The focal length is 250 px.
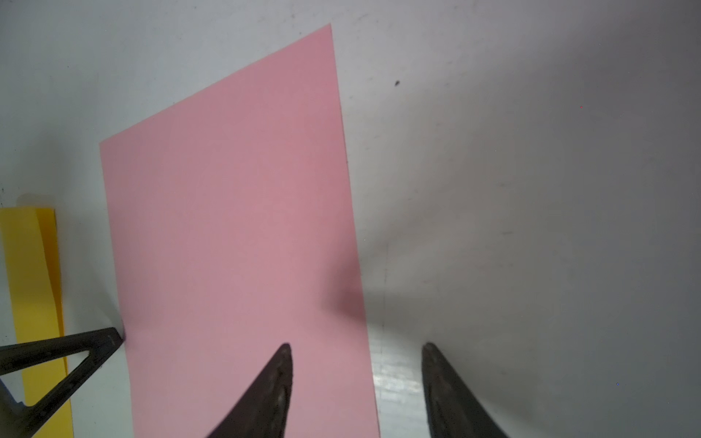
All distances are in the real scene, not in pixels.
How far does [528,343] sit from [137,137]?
24.3cm

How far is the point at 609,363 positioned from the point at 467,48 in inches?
4.19

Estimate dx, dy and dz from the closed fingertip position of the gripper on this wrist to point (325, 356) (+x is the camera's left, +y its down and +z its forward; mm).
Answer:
(14, 12, 23)

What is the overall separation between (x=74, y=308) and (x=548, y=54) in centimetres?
37.0

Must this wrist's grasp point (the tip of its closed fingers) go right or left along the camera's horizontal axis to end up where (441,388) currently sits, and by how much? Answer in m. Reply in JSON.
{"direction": "right", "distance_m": 0.025}

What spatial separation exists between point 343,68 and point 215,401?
189 mm

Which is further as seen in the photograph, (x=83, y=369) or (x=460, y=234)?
(x=83, y=369)

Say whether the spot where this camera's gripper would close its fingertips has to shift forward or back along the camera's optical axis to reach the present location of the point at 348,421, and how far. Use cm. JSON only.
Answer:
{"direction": "forward", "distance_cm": 2.0}

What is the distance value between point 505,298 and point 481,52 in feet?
0.264

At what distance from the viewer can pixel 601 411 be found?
7.8 centimetres

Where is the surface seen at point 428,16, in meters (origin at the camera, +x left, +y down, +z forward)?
(-0.028, -0.070, 0.091)

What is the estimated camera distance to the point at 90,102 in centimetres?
19.2

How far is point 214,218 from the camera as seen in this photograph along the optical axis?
0.464 ft

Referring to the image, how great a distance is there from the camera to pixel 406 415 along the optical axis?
0.339 ft

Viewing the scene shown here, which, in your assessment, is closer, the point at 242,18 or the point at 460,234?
the point at 460,234

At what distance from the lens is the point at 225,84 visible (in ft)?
0.436

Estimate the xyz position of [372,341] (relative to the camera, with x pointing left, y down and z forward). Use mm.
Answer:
(-9, 51, 108)

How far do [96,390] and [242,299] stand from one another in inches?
8.14

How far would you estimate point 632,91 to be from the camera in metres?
0.071

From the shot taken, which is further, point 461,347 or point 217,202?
point 217,202

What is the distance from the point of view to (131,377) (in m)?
0.190

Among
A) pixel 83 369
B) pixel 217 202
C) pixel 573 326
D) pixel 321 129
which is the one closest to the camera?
pixel 573 326

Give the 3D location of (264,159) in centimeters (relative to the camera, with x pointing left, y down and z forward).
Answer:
(4.5, -2.7, 12.5)

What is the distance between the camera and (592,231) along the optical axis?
0.076 m

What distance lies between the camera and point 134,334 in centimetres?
18.4

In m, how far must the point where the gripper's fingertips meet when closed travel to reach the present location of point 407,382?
0.027

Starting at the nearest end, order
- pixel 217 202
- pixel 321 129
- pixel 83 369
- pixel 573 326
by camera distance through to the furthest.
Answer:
pixel 573 326 < pixel 321 129 < pixel 217 202 < pixel 83 369
